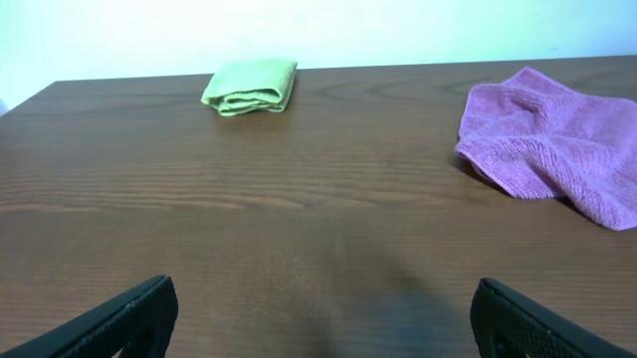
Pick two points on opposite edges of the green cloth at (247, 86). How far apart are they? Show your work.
Physical size ~ 12.6 cm
Edge pixels: (205, 90), (292, 83)
Size in pixels = sqrt((292 - 205)**2 + (90 - 83)**2) = 87 px
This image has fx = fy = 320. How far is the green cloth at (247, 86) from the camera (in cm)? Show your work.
Depth = focal length * physical size / size in pixels = 320 * 12.6 / 87 = 46.3 cm
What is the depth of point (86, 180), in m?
0.384
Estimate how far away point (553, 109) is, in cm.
39.8
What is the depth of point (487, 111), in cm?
43.4
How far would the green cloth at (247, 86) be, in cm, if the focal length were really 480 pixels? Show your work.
Depth = focal length * physical size / size in pixels = 480 * 12.6 / 87 = 69.5 cm
